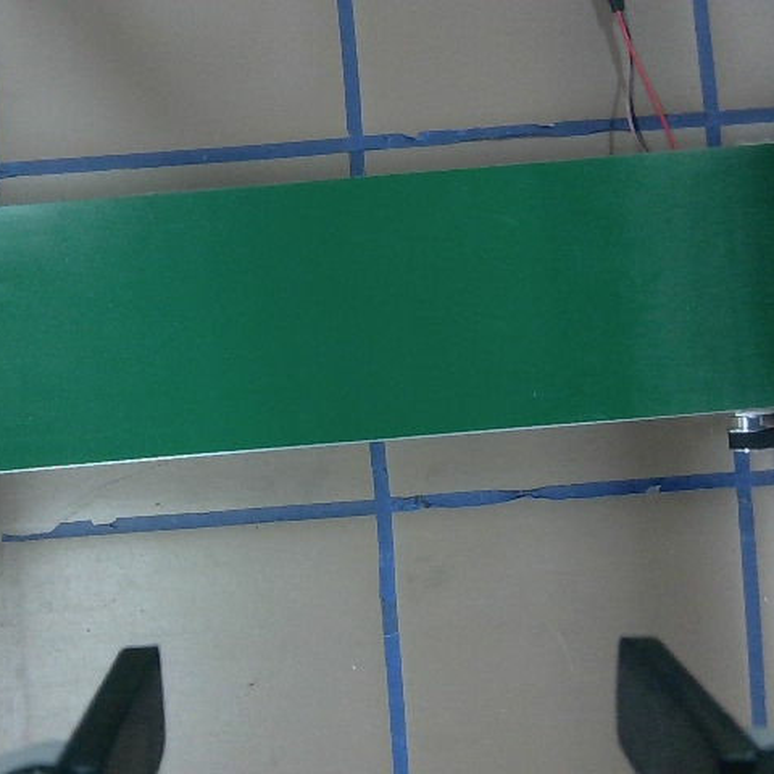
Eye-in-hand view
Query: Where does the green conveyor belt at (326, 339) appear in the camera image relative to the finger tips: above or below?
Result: above
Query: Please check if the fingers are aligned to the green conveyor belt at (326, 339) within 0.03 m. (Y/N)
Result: N
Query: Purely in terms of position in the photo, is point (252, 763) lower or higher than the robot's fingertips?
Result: lower
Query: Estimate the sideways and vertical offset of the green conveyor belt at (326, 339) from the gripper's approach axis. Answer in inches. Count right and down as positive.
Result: [-0.6, -2.4]
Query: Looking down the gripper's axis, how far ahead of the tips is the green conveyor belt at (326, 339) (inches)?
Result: 10.4
